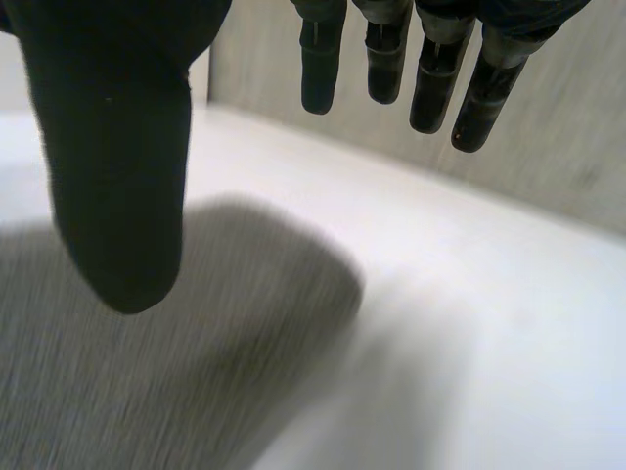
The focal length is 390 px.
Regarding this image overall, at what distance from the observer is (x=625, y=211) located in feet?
1.752

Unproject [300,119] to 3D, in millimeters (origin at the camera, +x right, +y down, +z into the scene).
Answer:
(-18, -232, 801)

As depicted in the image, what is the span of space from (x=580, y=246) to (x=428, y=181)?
9.28 inches

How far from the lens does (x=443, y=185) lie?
0.638m

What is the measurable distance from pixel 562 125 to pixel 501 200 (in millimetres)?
133

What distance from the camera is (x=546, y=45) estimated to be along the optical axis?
532 millimetres

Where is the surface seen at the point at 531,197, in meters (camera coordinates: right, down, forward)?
(0.345, -0.054, 0.596)

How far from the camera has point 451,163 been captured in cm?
65.1

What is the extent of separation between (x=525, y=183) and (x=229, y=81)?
0.654m

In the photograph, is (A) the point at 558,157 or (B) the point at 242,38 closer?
(A) the point at 558,157

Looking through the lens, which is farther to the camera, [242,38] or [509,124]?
[242,38]

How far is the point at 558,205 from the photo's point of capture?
22.76 inches

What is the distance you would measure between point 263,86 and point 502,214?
549 mm

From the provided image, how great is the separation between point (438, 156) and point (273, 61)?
15.62 inches

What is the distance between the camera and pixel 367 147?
2.402 feet

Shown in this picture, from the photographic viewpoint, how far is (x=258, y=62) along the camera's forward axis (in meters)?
0.821

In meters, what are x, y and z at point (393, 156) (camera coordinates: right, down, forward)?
(0.154, -0.139, 0.707)

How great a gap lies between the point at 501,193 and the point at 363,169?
0.226 m

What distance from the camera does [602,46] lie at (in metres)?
0.500

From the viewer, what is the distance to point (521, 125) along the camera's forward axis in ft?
1.892
